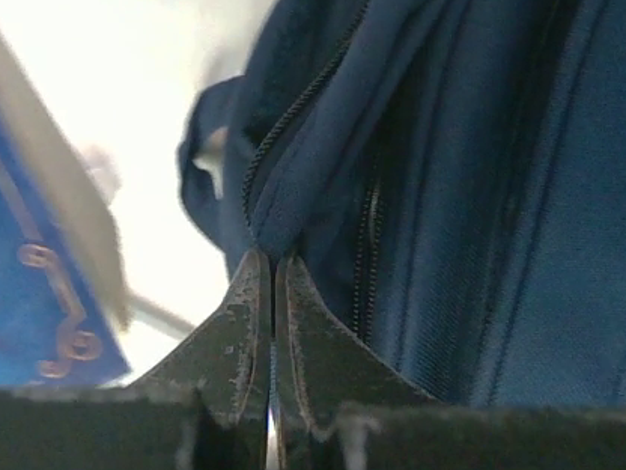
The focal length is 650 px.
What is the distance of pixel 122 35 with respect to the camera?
28.3 centimetres

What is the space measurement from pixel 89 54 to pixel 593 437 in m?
0.297

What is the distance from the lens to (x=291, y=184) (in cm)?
13.6

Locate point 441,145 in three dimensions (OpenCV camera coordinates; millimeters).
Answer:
(32, -22, 161)

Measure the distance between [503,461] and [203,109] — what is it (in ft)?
0.835

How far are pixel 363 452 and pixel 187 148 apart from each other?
259 millimetres

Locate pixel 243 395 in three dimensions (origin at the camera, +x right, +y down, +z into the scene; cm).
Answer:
(-0.8, 1.8, 7.5)

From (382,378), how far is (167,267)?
0.780 ft

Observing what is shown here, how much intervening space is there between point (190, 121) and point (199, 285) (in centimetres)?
7.7

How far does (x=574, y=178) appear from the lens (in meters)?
0.163

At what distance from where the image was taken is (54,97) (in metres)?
0.302

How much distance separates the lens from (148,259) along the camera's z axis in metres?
0.309

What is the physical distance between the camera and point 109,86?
292mm

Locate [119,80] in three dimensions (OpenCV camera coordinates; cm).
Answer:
(-8.9, -7.1, 29.0)

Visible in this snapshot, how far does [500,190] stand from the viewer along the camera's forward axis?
0.168 meters

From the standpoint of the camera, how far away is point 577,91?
16.1 cm

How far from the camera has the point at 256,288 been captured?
118mm

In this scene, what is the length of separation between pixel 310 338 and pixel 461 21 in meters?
0.100
